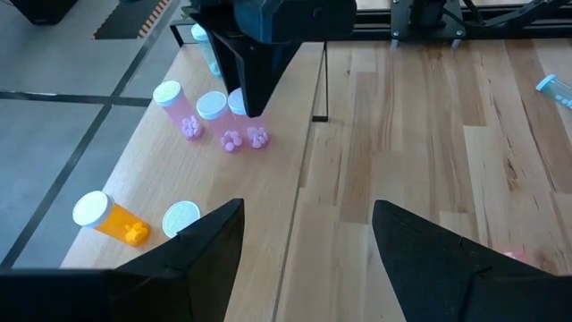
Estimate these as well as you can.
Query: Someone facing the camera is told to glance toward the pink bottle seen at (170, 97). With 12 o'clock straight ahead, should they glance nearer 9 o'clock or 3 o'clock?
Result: 3 o'clock
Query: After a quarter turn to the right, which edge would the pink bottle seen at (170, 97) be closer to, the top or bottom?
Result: top
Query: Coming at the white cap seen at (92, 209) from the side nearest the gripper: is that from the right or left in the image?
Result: right
